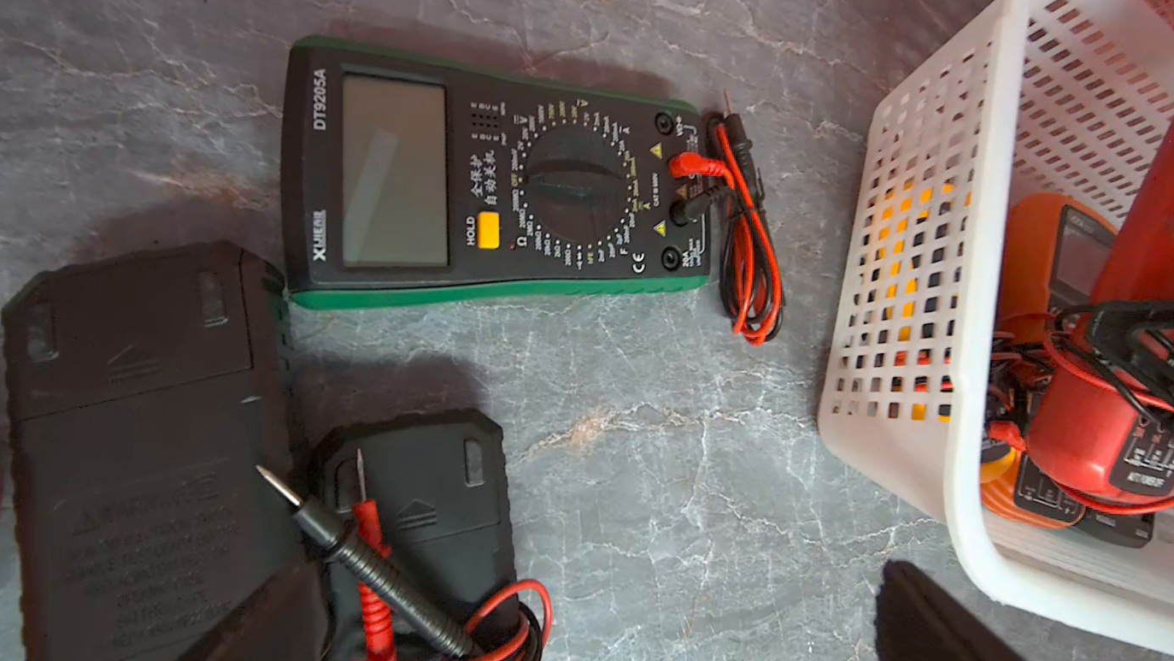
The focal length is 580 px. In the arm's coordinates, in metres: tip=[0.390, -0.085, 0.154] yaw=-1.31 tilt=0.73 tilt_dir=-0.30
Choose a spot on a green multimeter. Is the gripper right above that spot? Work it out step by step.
Green multimeter: at (466, 180)
Going straight down, the gripper lands at: (453, 471)
Error right in the image: about 0.002 m
Error up in the image: about 0.095 m
Image right, in the arm's axes = (cos(yaw), sin(yaw)) = (cos(-1.31), sin(-1.31)) = (0.258, -0.966)
Image up, in the arm's axes = (-sin(yaw), cos(yaw)) = (0.966, 0.258)
Move = error right * image right + error up * image up = 0.002 * (0.258, -0.966) + 0.095 * (0.966, 0.258) = (0.092, 0.023) m
Target = tip + move = (0.390, -0.085) + (0.092, 0.023) = (0.482, -0.062) m
Distance to move = sqrt(0.092^2 + 0.023^2) = 0.095 m
Lined up (within 0.02 m)? 0.095 >= 0.02, so no
